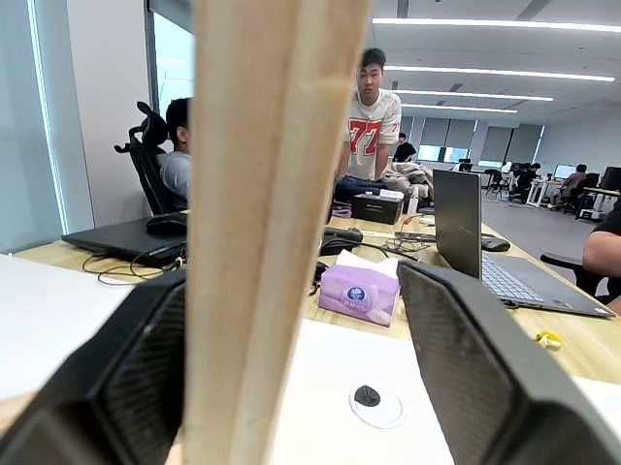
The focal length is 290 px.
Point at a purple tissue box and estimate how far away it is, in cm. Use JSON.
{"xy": [359, 293], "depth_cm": 45.8}
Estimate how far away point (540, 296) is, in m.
0.597
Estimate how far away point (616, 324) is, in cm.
52.8
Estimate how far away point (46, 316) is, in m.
0.391
